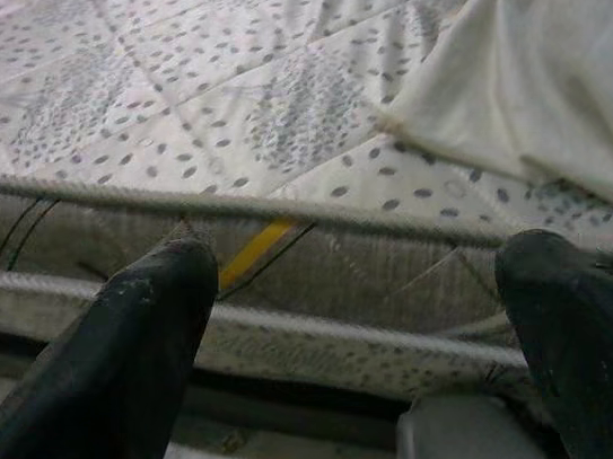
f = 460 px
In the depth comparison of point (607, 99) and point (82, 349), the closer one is point (82, 349).
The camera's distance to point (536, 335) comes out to 3 inches.
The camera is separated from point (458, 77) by 9 inches.
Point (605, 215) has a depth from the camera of 8 inches.
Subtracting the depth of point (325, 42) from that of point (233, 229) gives -3 inches.
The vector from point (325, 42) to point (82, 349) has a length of 12 inches.
